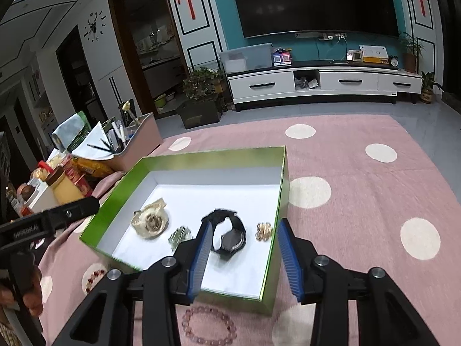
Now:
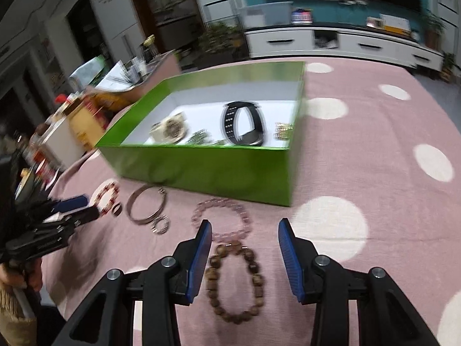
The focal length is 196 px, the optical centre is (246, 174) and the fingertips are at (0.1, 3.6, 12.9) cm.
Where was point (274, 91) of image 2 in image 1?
[257, 176]
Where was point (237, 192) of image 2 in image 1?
[221, 301]
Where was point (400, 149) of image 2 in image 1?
[386, 234]
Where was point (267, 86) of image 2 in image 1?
[249, 171]
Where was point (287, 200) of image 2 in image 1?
[268, 314]
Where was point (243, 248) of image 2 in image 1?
out of view
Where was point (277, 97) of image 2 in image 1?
[260, 181]
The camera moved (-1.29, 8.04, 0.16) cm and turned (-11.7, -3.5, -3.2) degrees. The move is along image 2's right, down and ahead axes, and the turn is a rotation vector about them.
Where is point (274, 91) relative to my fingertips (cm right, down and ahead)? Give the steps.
Match in image 1: (257, 176)
Lens distortion: too large to triangulate
Estimated depth ≈ 30.3 cm
Right of the camera ≈ 4.7 cm
Down from the camera ≈ -13.8 cm
From the fingertips = (right, down, depth) − fingertips = (4.7, -13.8, 30.3) − (0.1, 3.6, 12.9) = (4.6, -17.4, 17.4) cm
If I closed now, would that point be between the fingertips? no
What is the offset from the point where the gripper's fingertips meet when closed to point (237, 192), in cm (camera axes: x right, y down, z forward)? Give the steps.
Match in image 1: (221, 301)
Lens distortion: too large to triangulate
Estimated depth ≈ 19.0 cm
Right of the camera = (x − centre x) × depth ÷ focal length = (237 − 246) × 19.0 ÷ 196 = -0.9 cm
Down from the camera = (y − centre y) × depth ÷ focal length = (192 − 174) × 19.0 ÷ 196 = 1.7 cm
From the fingertips = (right, down, depth) − fingertips = (-0.9, 1.7, 19.0) − (0.1, 3.6, 12.9) = (-1.0, -1.9, 6.1) cm
If I closed now, would that point be between the fingertips? no
